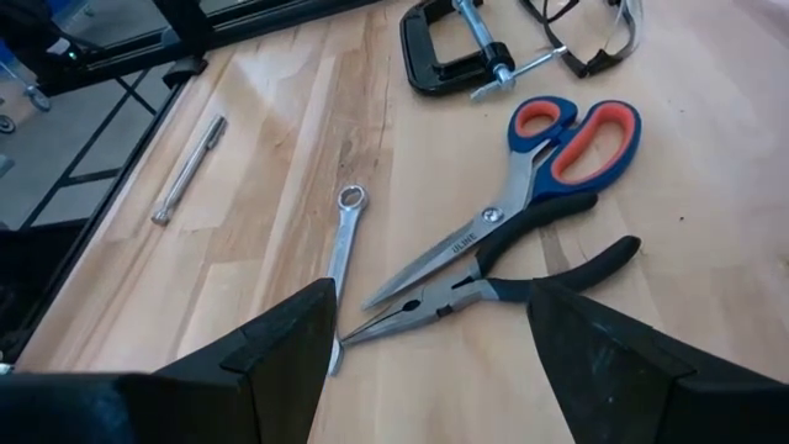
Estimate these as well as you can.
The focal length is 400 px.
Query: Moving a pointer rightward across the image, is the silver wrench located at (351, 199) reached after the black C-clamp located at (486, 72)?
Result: no
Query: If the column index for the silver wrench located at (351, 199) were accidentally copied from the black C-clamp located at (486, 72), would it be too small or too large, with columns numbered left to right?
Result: too large
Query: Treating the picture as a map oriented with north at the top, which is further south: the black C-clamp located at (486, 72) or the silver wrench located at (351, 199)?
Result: the silver wrench
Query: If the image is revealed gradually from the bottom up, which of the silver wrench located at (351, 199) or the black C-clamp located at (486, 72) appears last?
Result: the black C-clamp
